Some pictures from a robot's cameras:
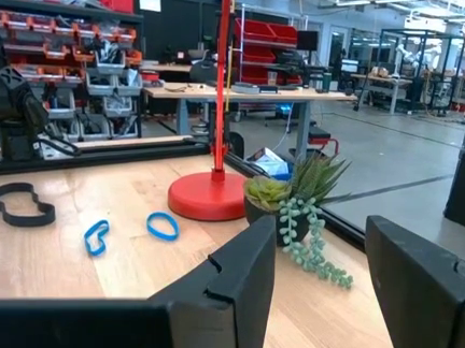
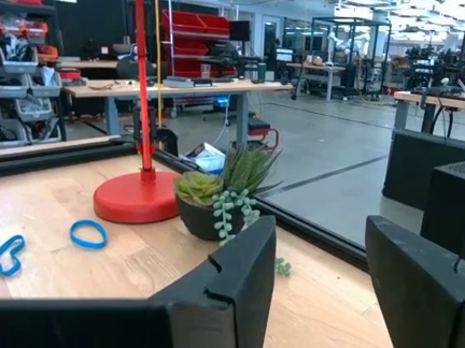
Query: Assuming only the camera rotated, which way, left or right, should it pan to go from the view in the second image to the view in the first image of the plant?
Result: Left.
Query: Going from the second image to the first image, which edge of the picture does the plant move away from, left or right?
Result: Left.
